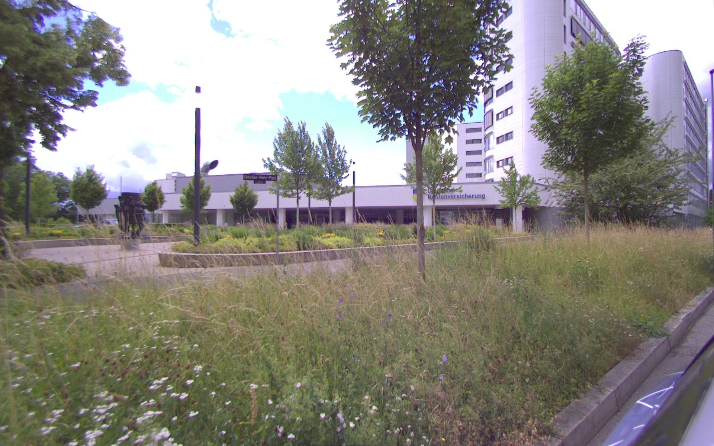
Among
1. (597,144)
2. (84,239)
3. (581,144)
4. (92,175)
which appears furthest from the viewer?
(92,175)

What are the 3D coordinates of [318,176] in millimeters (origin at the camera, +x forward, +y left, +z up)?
(22563, 2041, 2490)

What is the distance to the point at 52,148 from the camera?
1117 cm

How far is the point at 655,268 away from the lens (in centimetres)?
749

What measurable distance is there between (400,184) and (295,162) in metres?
25.6

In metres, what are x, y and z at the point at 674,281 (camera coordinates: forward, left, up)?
(6.99, -6.11, -1.15)

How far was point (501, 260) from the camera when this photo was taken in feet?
23.9

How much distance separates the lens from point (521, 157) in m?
47.3

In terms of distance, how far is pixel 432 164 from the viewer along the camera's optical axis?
20910 millimetres

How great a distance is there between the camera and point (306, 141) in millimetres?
20449

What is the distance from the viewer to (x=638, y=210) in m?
18.4

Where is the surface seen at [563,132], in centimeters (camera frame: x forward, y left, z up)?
(1129, -647, 254)

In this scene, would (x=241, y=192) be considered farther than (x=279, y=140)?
Yes

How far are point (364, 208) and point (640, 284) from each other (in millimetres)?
47120

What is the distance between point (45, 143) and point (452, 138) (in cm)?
1189

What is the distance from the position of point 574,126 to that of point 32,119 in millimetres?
16295

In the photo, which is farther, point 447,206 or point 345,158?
point 447,206

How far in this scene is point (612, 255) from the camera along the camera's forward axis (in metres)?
7.17

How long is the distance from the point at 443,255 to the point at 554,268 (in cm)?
238

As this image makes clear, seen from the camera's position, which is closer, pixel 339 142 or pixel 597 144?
pixel 597 144

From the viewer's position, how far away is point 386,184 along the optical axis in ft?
145

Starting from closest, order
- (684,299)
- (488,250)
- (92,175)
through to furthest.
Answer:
(684,299) → (488,250) → (92,175)

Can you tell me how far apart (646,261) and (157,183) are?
40.2 metres
